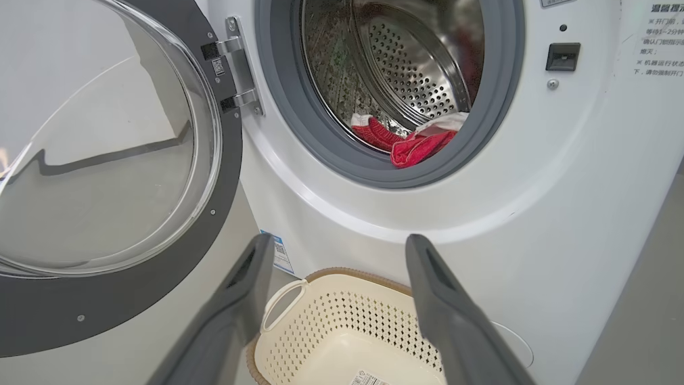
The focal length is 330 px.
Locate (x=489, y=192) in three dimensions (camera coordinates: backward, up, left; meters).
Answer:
(-0.390, -0.001, -0.170)

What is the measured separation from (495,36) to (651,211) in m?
0.206

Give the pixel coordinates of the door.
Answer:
(31, 312)

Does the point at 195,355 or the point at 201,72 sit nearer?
the point at 195,355

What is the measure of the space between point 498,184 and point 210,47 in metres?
0.424

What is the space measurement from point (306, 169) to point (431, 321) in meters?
0.493

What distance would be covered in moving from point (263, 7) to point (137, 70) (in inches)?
7.06

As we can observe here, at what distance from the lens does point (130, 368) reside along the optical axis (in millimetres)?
619

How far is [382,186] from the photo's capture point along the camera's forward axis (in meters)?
0.482

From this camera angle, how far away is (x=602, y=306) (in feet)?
1.173

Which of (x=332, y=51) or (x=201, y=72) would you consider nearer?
(x=201, y=72)

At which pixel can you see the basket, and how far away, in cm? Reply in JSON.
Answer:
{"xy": [276, 352], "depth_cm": 52.3}

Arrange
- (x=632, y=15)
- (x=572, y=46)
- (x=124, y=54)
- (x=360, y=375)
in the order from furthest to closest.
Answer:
1. (x=360, y=375)
2. (x=124, y=54)
3. (x=572, y=46)
4. (x=632, y=15)

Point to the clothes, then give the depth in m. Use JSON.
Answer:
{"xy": [410, 147], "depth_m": 0.489}

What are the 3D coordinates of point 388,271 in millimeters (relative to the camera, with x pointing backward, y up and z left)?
(-541, -131, -76)

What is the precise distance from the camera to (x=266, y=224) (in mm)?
700

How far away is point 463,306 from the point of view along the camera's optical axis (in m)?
0.077

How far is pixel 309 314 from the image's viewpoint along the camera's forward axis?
591 millimetres

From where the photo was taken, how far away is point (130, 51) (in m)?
0.395

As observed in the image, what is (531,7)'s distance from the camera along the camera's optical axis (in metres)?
0.290
